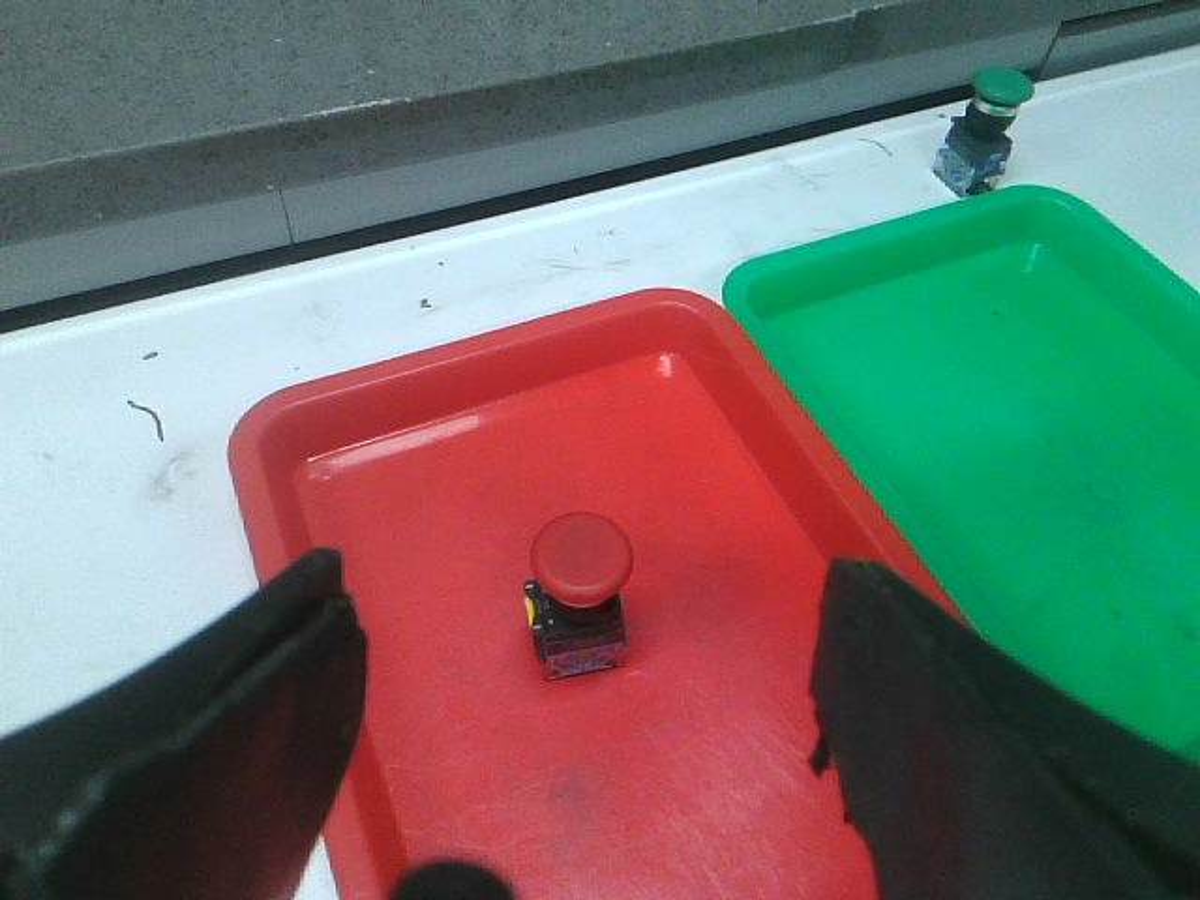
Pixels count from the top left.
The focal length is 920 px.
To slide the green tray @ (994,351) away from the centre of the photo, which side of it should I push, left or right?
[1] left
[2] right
1
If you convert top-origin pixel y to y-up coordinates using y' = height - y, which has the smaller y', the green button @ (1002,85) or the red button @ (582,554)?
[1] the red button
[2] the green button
1
